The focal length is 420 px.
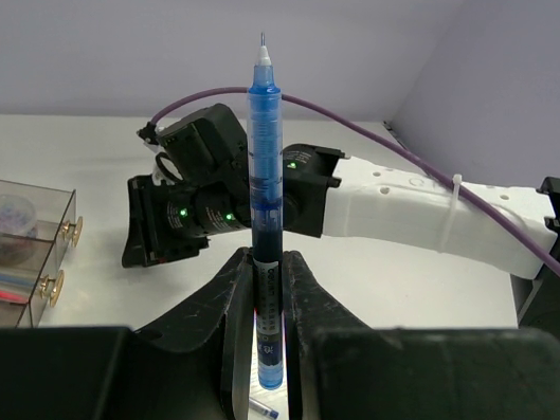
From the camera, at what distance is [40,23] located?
59.4cm

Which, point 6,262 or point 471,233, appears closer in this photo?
point 471,233

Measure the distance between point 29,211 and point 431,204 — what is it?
1.419ft

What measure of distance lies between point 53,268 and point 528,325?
0.47 m

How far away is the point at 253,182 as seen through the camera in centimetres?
11.9

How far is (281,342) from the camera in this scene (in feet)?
0.48

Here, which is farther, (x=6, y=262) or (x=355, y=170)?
(x=6, y=262)

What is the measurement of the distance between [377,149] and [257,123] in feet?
2.88

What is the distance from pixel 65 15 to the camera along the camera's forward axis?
0.60m

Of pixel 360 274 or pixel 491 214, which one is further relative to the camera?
pixel 360 274

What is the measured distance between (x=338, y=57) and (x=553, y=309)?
689 millimetres

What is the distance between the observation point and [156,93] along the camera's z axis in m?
0.76

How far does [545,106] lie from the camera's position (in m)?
0.77

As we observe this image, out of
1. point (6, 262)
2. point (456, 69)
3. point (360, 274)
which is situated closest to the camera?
point (6, 262)

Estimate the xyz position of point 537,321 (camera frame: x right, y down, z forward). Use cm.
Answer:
(20.6, 8.9, 32.5)

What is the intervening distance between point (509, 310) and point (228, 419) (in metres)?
0.76

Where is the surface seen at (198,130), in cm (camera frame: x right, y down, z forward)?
(-7.2, -7.0, 36.6)

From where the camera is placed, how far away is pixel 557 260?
0.29 m

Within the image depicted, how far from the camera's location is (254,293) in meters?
0.13

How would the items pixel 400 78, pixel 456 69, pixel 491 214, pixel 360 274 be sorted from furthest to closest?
pixel 400 78 > pixel 456 69 > pixel 360 274 > pixel 491 214

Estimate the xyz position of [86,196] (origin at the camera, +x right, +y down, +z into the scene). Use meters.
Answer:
(-0.271, -0.019, 0.581)

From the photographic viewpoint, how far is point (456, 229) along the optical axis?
330mm

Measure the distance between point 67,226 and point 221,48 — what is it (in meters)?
0.43
